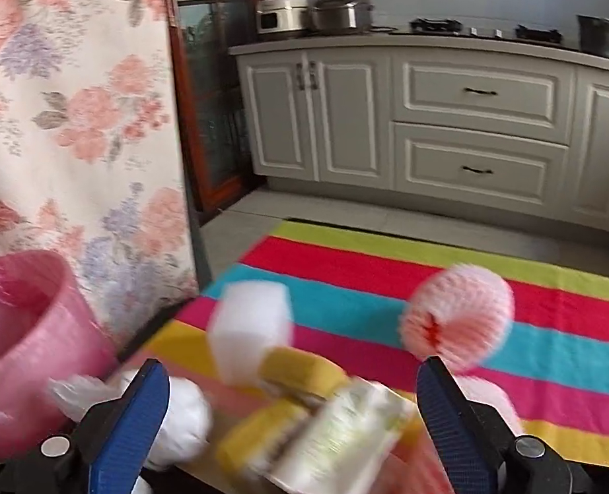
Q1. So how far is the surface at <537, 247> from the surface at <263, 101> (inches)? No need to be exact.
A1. 56in

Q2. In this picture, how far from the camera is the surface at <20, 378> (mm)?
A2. 263mm

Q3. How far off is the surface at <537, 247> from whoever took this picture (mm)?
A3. 1500mm

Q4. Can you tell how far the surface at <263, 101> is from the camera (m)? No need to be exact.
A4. 1.89m

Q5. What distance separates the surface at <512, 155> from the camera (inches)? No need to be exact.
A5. 57in

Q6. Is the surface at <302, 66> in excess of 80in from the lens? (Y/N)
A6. N

